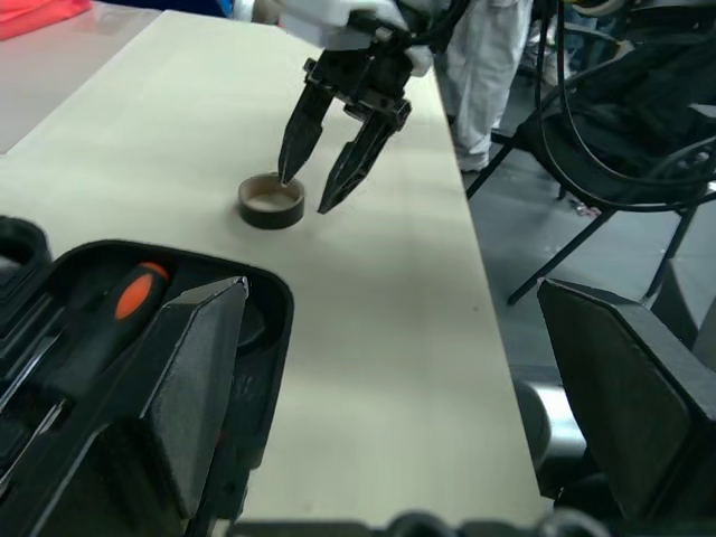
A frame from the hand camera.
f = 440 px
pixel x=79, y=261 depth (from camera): 24.8 cm
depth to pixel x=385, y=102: 26.6 cm
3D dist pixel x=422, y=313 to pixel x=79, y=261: 20.4 cm
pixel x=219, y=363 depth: 8.6 cm
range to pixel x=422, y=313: 28.3 cm
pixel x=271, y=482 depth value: 19.8 cm
